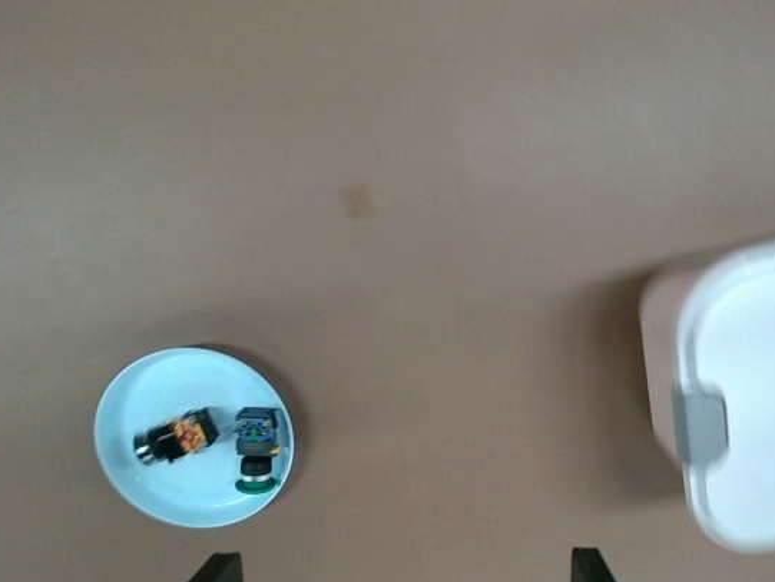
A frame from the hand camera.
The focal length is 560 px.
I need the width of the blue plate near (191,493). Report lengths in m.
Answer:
About 0.184 m.
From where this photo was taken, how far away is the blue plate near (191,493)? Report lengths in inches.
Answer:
About 22.1 in.
